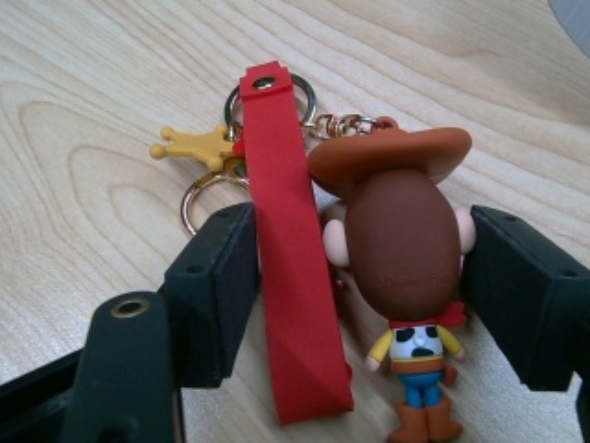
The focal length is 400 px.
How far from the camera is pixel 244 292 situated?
83 millimetres

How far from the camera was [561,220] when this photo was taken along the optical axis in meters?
0.110

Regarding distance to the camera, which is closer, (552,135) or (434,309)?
(434,309)

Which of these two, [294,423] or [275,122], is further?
[275,122]

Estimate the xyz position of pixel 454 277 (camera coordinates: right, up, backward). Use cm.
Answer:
(3.1, -1.1, -7.6)

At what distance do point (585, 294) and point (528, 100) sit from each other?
0.315 ft

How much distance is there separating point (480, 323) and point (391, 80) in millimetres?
88

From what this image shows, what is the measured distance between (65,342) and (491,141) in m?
0.134

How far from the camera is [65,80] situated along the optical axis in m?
0.148

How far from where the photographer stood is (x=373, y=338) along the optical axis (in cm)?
9.9

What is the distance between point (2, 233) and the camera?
12.0cm

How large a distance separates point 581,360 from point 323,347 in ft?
0.160

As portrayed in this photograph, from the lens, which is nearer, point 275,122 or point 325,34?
point 275,122

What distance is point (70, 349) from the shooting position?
103 millimetres

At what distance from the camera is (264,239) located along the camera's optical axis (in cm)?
9.3

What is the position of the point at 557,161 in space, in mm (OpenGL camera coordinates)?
(83, 19, -119)

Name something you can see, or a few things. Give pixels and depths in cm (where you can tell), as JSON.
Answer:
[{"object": "yellow star", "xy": [192, 144], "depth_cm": 12.3}, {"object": "metal rings", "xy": [216, 185]}, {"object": "keychain", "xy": [345, 250], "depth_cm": 8.6}, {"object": "red strap", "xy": [295, 268], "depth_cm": 8.9}]

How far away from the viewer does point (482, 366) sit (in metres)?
0.093
